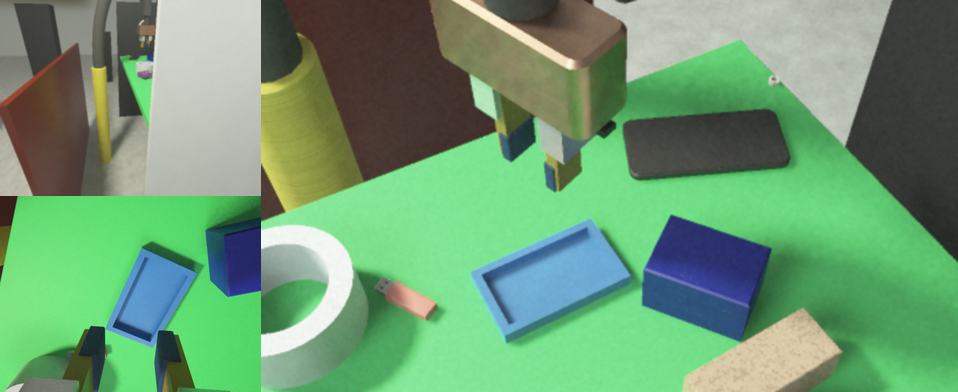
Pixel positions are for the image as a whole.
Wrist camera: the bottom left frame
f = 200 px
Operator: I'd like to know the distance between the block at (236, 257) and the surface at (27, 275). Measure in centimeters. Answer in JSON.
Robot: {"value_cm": 21.9}
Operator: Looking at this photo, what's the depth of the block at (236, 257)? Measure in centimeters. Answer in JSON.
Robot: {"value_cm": 16.0}
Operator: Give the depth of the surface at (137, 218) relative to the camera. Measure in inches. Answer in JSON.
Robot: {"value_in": 7.9}
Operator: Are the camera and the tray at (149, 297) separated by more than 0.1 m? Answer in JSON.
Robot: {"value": true}
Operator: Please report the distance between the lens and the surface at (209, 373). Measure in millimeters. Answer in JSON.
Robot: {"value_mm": 270}
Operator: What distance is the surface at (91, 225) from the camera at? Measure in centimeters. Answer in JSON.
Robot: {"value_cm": 20.5}
